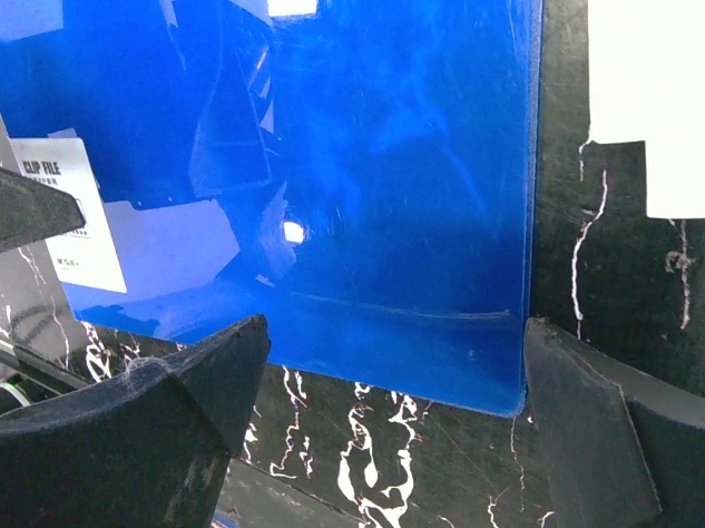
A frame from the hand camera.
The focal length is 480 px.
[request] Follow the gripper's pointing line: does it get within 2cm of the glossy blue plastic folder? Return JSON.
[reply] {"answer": false}
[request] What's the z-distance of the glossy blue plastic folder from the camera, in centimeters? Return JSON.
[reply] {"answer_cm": 16.2}
